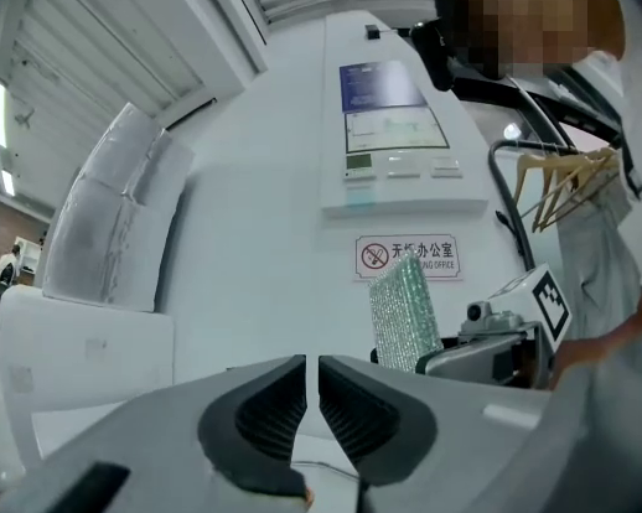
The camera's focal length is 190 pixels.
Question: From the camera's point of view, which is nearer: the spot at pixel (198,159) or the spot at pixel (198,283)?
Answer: Out of the spot at pixel (198,159) and the spot at pixel (198,283), closest to the camera is the spot at pixel (198,283).

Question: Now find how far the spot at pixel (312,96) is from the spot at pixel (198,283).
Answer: distance from the spot at pixel (198,283) to the spot at pixel (312,96) is roughly 37 inches

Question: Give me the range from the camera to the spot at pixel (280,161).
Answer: Measured from the camera, the spot at pixel (280,161) is 25 inches away.

